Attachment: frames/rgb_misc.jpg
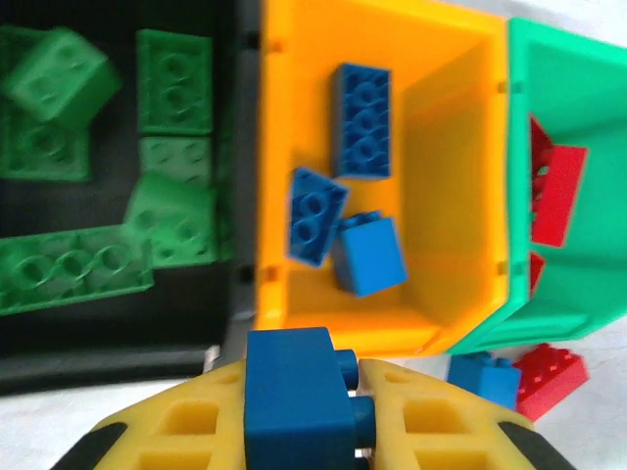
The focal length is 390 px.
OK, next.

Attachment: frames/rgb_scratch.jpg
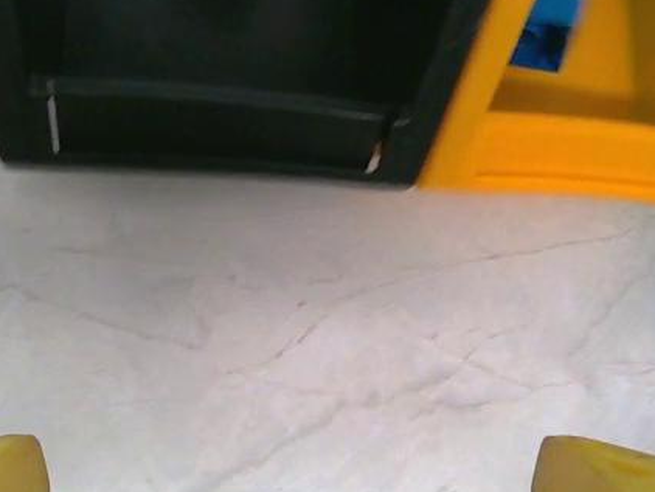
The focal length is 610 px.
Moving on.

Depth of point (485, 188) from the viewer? 0.197 meters.
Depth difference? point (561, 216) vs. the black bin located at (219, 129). 0.077 meters.
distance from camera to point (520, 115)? 0.185 meters.
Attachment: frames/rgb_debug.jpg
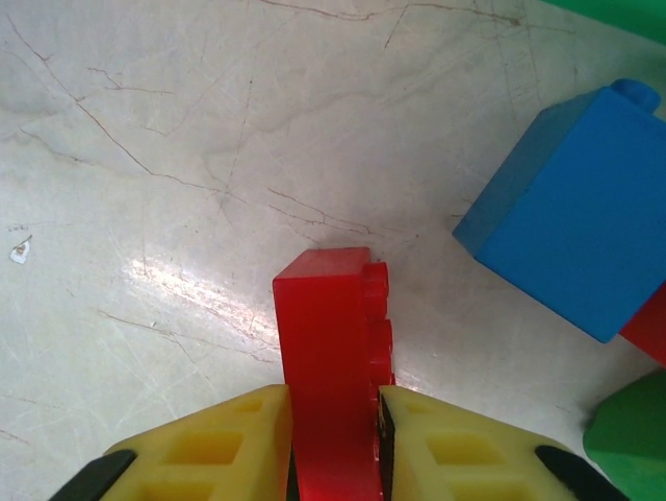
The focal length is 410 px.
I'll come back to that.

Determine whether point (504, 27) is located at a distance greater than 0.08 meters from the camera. Yes.
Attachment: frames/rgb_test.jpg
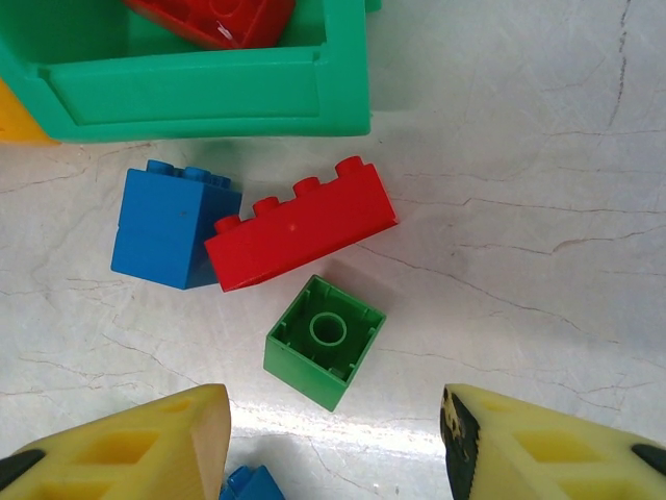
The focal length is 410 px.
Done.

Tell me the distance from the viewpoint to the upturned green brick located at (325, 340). 0.152 meters.
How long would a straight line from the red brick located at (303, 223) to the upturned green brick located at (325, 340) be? 0.047 meters.
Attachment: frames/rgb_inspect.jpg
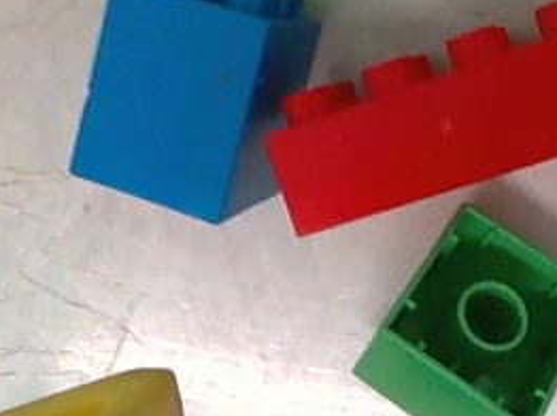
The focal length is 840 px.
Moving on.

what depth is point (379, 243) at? 0.177 meters.
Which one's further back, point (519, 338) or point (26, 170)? Point (26, 170).
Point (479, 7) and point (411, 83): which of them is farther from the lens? Point (479, 7).
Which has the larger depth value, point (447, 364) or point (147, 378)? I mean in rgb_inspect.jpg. Point (447, 364).
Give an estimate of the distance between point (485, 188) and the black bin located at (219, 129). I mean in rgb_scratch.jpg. 0.087 meters.
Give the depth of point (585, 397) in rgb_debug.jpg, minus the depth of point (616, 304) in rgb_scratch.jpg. -0.130 meters.
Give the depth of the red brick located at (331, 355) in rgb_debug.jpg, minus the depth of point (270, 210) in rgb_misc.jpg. -0.061 meters.
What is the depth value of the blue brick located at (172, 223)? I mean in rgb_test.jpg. 0.143 meters.
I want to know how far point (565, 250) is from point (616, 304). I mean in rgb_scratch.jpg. 0.030 meters.
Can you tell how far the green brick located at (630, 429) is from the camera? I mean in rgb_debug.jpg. 0.102 meters.
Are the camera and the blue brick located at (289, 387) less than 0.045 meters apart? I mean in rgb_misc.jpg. No.
